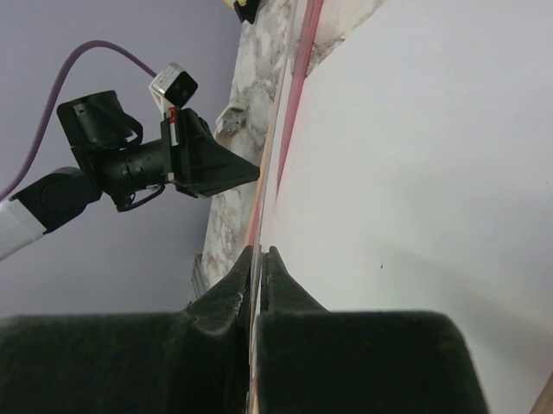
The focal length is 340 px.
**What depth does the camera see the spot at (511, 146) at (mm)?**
Around 149 millimeters

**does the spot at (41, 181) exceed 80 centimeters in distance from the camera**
No

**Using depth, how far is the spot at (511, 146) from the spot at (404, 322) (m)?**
Around 0.152 meters

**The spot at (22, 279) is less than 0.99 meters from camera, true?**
Yes

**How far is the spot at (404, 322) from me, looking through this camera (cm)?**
Around 3.4 centimeters

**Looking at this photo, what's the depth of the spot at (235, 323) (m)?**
Around 0.067 meters

